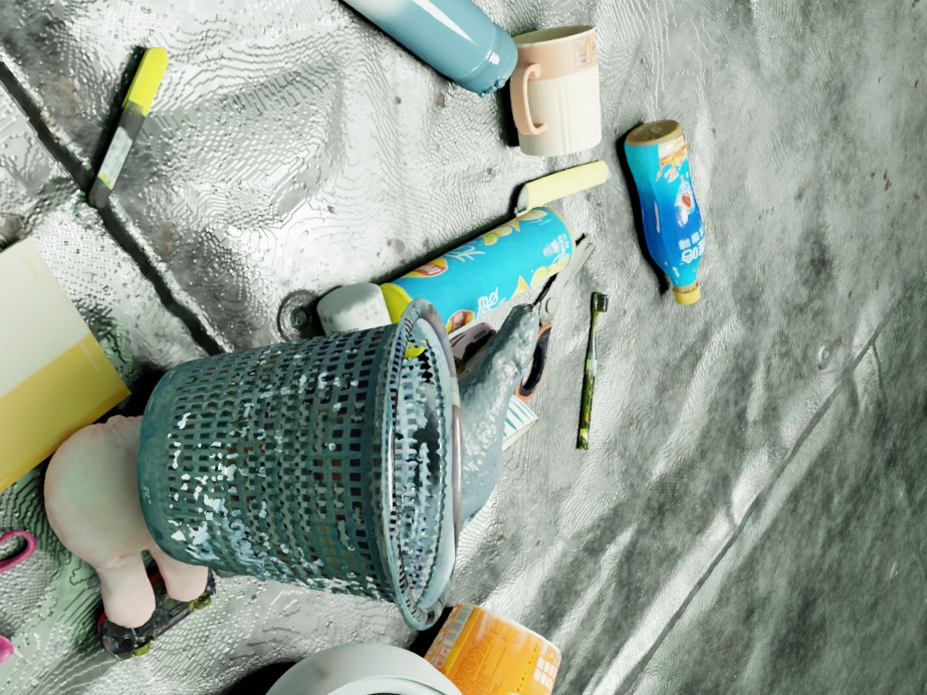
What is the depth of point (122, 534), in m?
0.67
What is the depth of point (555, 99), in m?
0.82
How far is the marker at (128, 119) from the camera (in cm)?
66.2
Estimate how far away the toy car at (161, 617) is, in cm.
74.5
